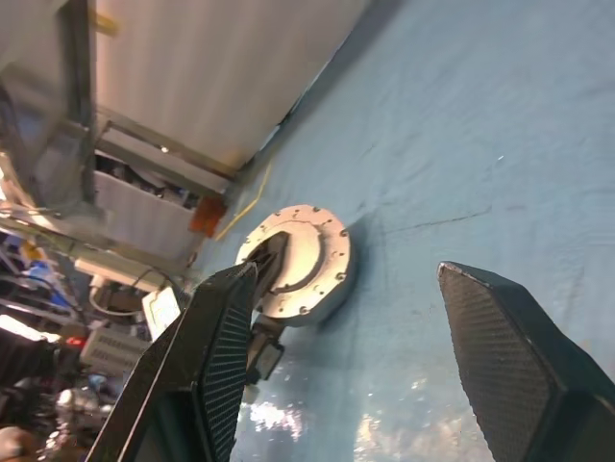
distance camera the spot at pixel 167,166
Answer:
roughly 102.4 cm
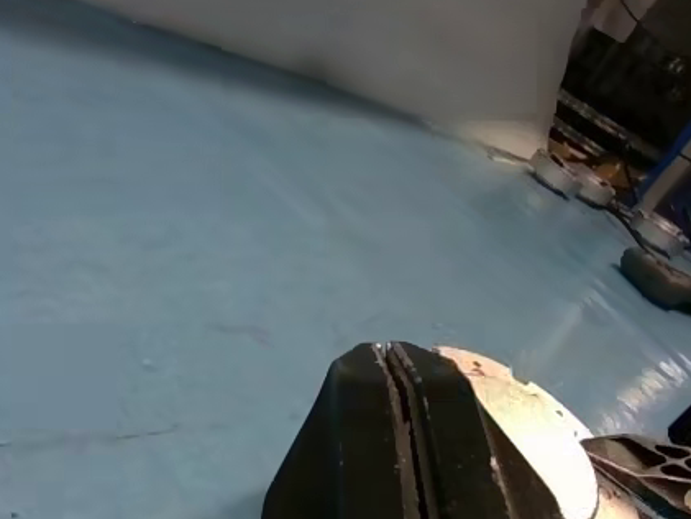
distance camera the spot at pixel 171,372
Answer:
roughly 24.3 cm
